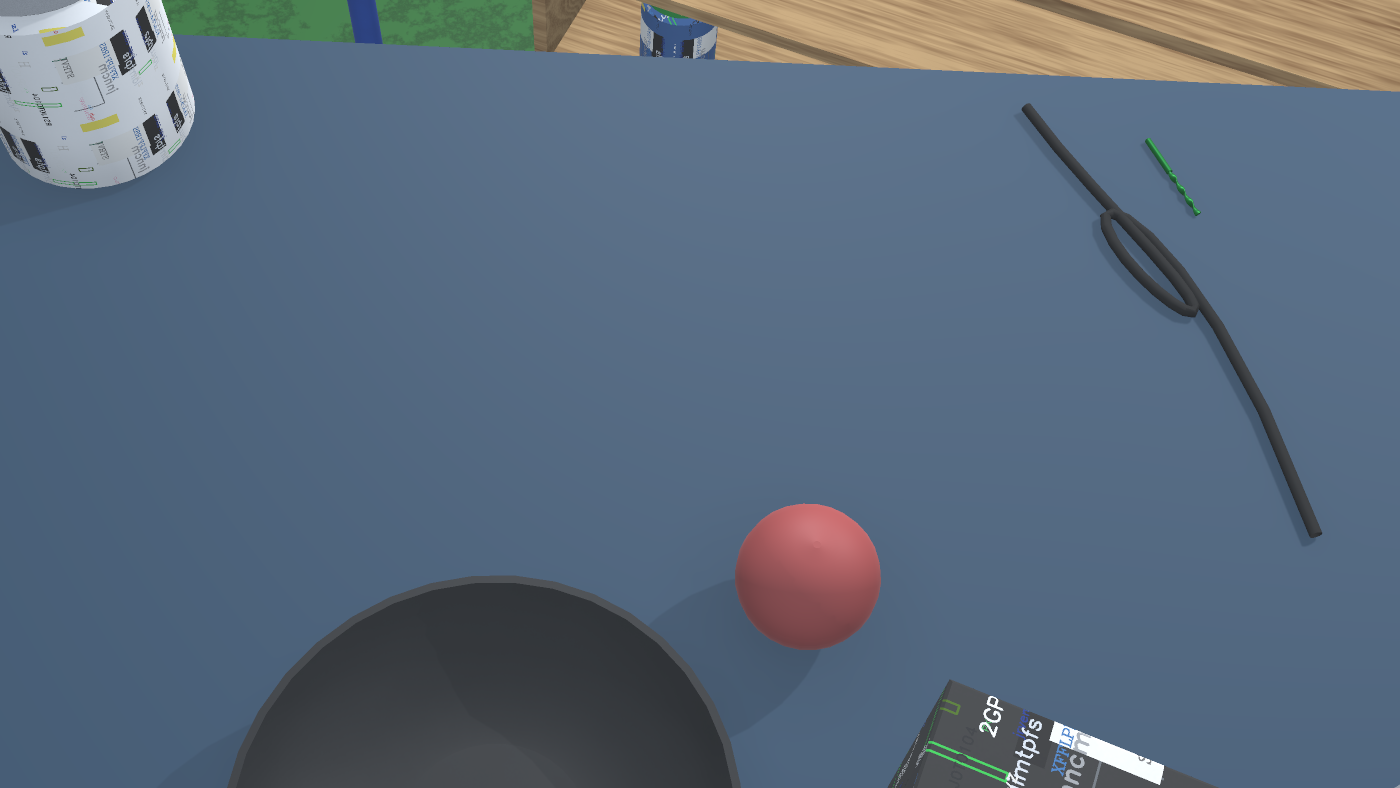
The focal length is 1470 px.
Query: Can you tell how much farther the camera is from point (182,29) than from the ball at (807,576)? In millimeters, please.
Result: 1147 millimetres
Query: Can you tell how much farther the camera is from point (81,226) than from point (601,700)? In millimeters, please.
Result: 116 millimetres
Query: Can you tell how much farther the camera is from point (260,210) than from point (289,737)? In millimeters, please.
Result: 156 millimetres
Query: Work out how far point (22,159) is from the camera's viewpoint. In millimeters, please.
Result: 671 millimetres
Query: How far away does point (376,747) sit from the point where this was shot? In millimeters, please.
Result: 548 millimetres
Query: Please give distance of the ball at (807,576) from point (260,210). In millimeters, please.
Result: 321 millimetres
